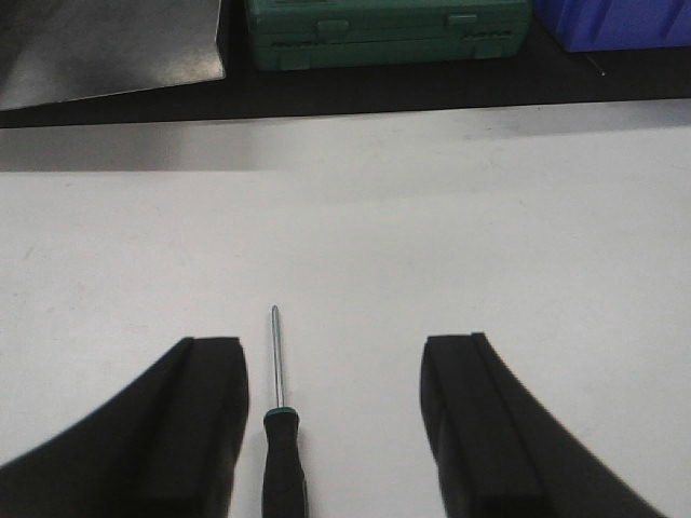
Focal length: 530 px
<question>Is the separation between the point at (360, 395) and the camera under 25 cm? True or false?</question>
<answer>False.</answer>
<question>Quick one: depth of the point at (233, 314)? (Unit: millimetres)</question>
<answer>463 mm.</answer>
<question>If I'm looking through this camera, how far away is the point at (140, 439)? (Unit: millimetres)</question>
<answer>76 mm.</answer>
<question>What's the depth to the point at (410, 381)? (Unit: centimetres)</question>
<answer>42.6 cm.</answer>
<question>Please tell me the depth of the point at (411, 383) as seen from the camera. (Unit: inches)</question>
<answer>16.7 in.</answer>
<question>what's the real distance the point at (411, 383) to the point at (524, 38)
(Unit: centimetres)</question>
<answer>47.7 cm.</answer>
